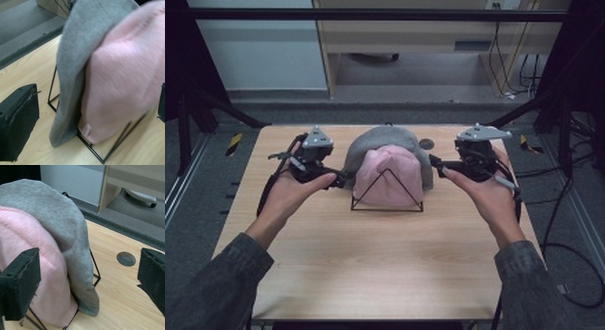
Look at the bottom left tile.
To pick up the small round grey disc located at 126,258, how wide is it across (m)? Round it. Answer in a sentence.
The small round grey disc located at 126,258 is roughly 0.05 m across.

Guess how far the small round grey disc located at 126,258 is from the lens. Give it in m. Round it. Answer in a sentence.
From the viewpoint of this photo, the small round grey disc located at 126,258 is 0.40 m away.

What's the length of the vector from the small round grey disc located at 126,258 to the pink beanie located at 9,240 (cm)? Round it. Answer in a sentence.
From the small round grey disc located at 126,258 to the pink beanie located at 9,240 it is 32 cm.

